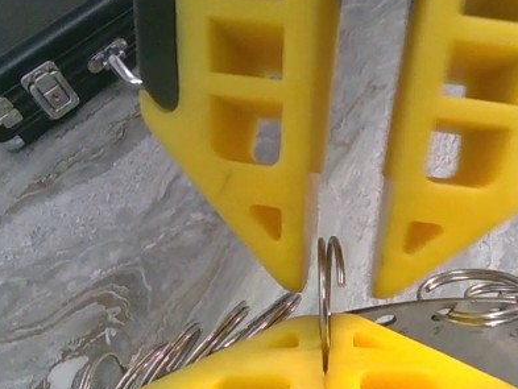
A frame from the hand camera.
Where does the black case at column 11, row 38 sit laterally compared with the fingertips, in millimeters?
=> 227 mm to the left
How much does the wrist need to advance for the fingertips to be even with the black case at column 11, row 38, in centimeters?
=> ~30 cm
